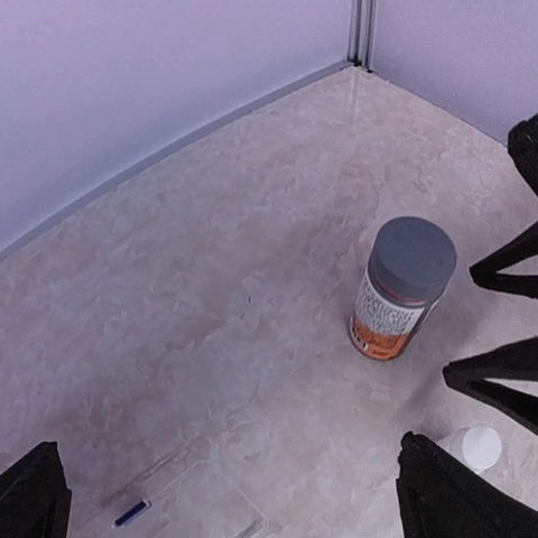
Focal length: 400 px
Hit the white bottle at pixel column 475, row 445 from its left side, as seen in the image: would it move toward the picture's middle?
no

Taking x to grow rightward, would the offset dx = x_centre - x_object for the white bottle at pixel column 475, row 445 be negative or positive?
negative

